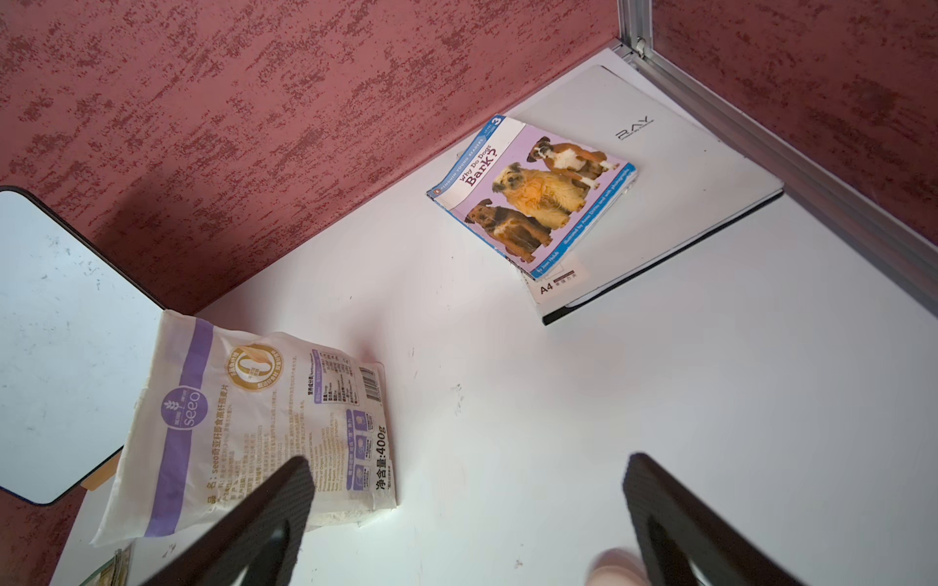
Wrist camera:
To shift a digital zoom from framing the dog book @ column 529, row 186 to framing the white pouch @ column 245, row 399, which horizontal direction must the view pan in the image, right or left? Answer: Left.
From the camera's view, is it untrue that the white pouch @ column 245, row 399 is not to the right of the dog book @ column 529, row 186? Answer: No.
